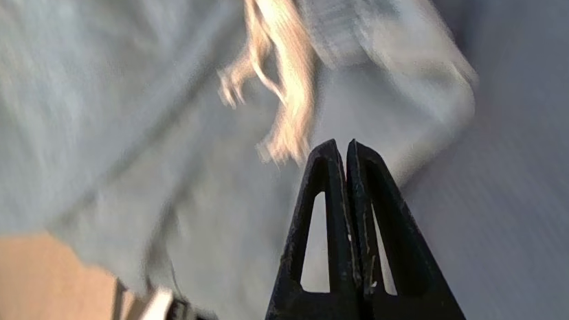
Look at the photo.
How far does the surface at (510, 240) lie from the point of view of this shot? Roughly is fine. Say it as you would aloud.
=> Thirty-one centimetres
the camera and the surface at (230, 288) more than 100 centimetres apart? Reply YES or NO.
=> NO
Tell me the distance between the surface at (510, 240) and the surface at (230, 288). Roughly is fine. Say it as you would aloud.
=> Twenty-four centimetres
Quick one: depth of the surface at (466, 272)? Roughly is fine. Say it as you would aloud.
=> Thirty-three centimetres
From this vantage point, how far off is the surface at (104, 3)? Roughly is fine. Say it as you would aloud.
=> Thirty-six centimetres
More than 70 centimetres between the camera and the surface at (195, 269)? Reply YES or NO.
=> NO
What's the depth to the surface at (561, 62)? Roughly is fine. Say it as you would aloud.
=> Twenty-seven centimetres
